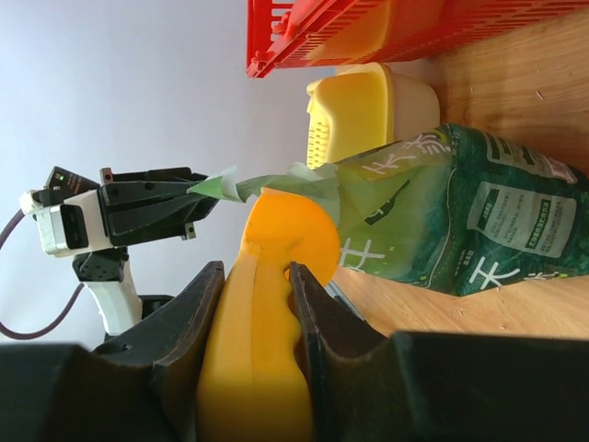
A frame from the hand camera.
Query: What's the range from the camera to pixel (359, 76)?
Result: 50.7cm
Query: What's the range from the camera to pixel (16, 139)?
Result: 87.2cm
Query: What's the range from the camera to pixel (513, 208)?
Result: 28.8cm
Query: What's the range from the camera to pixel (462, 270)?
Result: 29.7cm
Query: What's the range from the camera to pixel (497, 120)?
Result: 43.0cm
